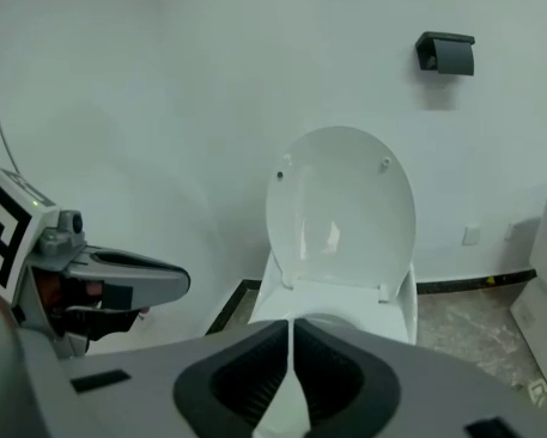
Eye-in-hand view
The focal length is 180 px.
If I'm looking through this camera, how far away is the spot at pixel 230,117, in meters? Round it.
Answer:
The distance between the lens and the spot at pixel 230,117 is 0.71 meters.
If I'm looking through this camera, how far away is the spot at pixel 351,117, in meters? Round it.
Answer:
Along the camera's viewing axis, the spot at pixel 351,117 is 0.55 meters out.
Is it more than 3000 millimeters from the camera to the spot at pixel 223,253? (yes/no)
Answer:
No
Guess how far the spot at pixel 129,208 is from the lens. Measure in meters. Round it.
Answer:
The camera is separated from the spot at pixel 129,208 by 0.58 meters.
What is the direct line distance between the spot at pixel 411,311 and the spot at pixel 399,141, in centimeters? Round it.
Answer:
As the crow flies, the spot at pixel 411,311 to the spot at pixel 399,141 is 54 centimeters.
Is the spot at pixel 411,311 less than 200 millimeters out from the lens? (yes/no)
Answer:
No
